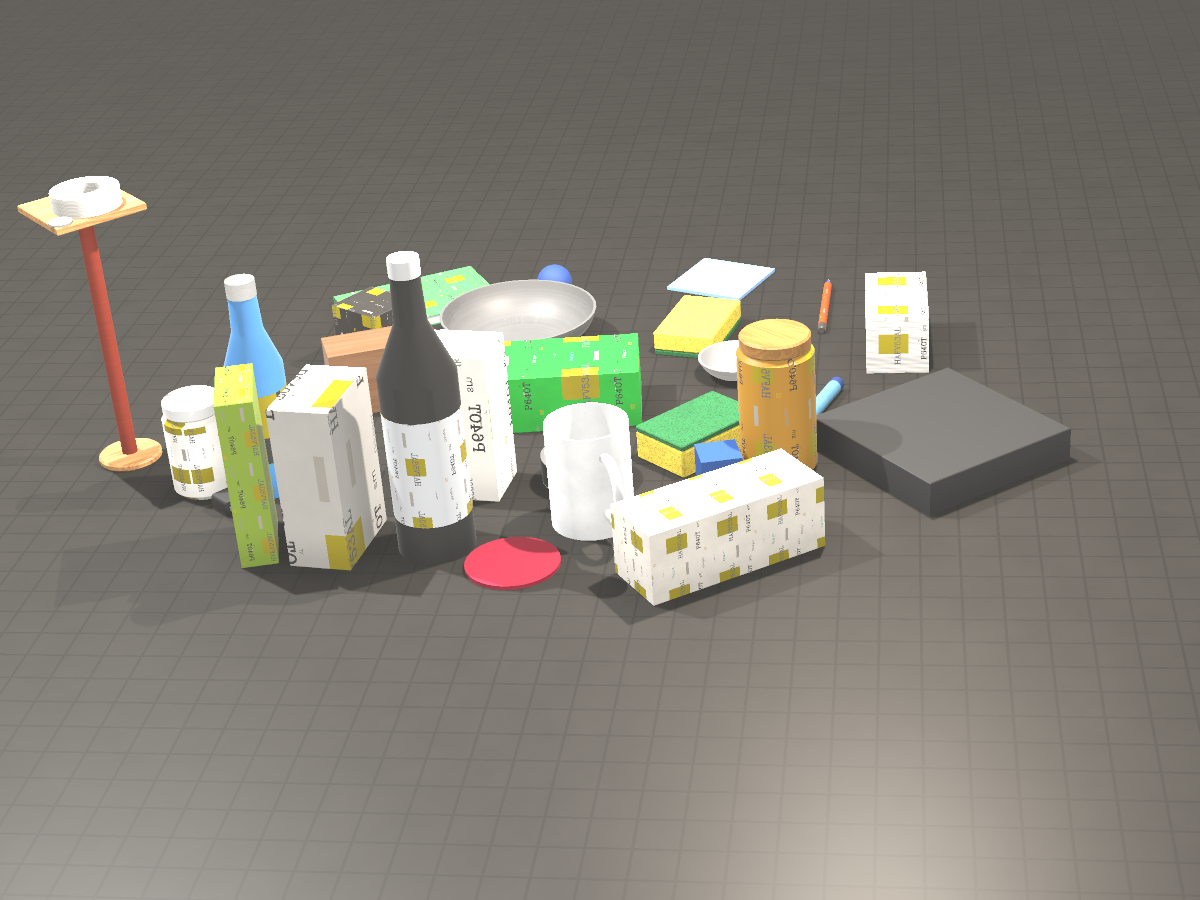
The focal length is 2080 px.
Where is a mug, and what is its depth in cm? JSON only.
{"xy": [587, 467], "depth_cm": 196.9}
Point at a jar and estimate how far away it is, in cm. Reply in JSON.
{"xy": [193, 442], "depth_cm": 210.0}
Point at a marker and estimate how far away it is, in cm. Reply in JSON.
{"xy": [828, 394], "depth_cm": 222.0}
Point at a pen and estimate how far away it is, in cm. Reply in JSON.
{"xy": [824, 307], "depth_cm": 243.3}
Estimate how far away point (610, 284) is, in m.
2.564
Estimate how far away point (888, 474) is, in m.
2.040
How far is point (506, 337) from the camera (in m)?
2.434
